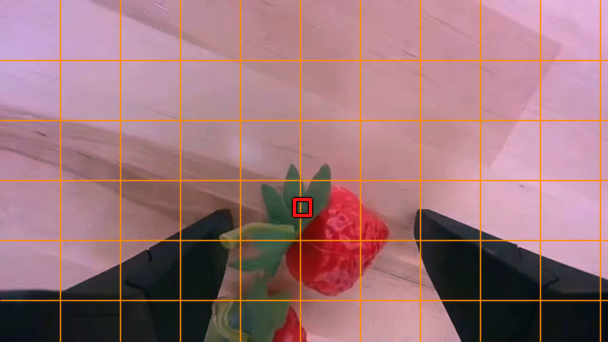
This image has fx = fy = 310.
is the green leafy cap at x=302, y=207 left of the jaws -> Yes
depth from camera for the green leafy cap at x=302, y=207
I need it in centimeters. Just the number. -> 9.7
